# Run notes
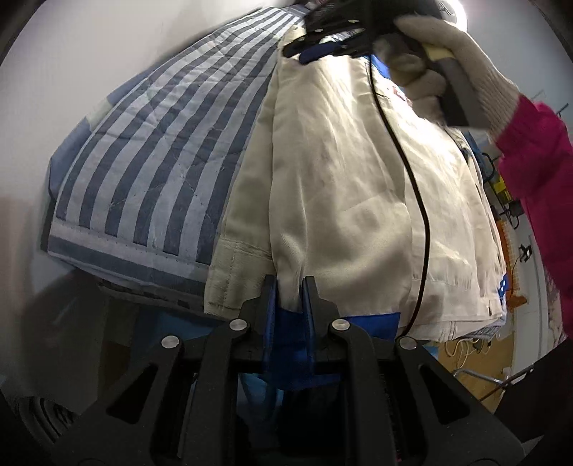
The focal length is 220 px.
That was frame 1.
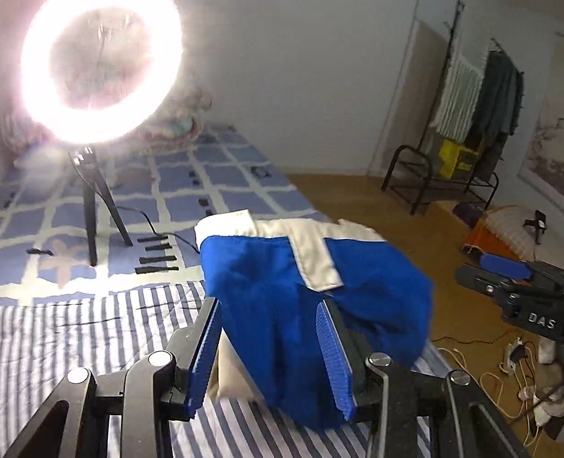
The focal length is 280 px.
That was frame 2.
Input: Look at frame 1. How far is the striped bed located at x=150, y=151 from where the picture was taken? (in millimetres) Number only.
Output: 130
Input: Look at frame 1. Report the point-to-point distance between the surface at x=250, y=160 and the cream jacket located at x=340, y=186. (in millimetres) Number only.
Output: 71
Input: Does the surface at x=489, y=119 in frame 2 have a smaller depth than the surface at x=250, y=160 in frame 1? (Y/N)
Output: N.
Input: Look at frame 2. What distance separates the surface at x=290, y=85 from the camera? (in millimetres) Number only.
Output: 1432
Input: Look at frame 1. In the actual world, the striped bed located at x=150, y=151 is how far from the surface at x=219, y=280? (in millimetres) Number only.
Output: 104
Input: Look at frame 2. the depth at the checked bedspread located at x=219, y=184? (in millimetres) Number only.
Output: 802
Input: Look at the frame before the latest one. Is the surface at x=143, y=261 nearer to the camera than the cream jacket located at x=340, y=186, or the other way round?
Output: surface at x=143, y=261
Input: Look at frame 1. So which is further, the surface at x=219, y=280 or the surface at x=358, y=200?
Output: surface at x=358, y=200
